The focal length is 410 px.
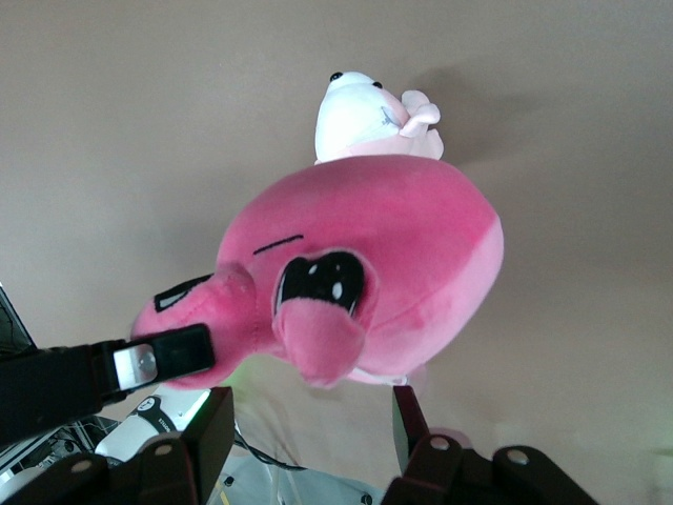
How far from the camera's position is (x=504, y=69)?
0.46 meters

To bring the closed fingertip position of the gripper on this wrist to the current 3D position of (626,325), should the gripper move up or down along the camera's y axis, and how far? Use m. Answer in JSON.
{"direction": "down", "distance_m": 0.034}

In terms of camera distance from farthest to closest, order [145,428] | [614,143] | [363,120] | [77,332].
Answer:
[77,332] > [145,428] > [614,143] > [363,120]

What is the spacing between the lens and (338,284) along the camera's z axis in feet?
0.54

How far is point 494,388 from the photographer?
0.65 metres

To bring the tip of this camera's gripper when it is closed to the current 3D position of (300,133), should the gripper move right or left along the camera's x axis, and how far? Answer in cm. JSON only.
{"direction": "left", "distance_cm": 4.7}

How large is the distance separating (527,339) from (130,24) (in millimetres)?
787

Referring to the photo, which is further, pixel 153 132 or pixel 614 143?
pixel 153 132

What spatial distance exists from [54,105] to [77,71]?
11.6 centimetres

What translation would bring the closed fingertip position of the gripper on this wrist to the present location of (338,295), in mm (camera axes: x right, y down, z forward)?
(10, -44, -3)

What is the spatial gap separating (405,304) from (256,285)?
72mm

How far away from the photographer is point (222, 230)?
752 millimetres

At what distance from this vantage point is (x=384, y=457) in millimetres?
834

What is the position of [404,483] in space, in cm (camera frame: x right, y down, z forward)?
(1.4, 5.1, 9.0)

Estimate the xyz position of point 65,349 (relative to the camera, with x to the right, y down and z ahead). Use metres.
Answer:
(-0.108, 0.038, 0.160)

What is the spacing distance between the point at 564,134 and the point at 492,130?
79mm

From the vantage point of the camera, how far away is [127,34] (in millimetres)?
658

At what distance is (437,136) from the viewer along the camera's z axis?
0.51 meters

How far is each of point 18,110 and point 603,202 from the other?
1089 millimetres

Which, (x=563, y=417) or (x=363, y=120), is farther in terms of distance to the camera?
(x=563, y=417)

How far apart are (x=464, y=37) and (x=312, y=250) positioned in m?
0.41

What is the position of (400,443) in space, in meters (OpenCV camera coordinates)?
(0.021, 0.064, 0.136)

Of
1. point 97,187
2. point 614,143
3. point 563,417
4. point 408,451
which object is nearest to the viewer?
point 408,451

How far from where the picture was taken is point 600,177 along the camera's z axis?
0.47 m

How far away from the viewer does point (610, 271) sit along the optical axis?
0.51 m

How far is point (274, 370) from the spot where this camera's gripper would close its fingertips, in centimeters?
73.2

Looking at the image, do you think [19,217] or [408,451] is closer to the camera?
[408,451]
